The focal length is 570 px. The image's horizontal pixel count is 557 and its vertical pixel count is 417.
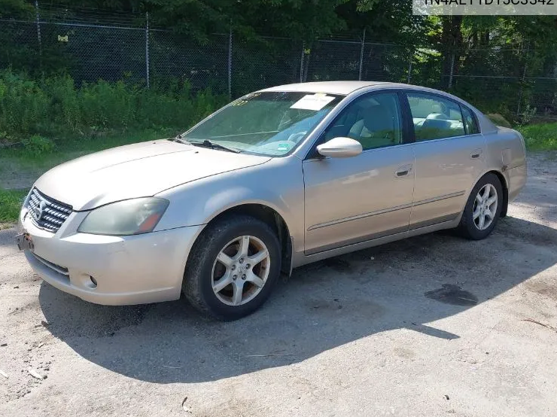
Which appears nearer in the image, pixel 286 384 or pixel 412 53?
pixel 286 384

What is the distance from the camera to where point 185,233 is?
364 centimetres

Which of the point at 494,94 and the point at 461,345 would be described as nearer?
the point at 461,345

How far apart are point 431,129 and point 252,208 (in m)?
2.15

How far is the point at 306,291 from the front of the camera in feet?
14.9

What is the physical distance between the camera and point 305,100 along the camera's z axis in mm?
4913

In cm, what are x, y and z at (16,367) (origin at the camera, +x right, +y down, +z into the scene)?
(-153, 93, 330)

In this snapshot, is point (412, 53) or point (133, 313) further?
point (412, 53)

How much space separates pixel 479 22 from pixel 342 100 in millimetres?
15546

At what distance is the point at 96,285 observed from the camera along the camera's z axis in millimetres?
3567

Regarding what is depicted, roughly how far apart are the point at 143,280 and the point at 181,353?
1.68ft

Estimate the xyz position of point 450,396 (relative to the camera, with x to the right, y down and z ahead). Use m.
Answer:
(0.95, 1.03, 3.15)

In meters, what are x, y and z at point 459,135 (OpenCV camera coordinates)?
(1.77, -0.72, 5.62)

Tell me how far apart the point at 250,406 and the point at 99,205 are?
5.20 ft

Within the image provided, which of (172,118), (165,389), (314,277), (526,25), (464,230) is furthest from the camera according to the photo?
(526,25)

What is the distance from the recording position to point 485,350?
3.65m

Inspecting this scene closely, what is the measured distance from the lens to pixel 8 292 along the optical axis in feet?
14.1

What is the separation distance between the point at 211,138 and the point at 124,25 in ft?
31.3

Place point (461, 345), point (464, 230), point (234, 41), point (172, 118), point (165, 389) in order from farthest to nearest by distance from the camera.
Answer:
point (234, 41), point (172, 118), point (464, 230), point (461, 345), point (165, 389)

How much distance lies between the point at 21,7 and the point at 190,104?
4062mm

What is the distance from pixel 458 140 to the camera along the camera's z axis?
553 centimetres

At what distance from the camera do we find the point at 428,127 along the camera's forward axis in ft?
17.4

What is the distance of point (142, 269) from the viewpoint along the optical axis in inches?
139
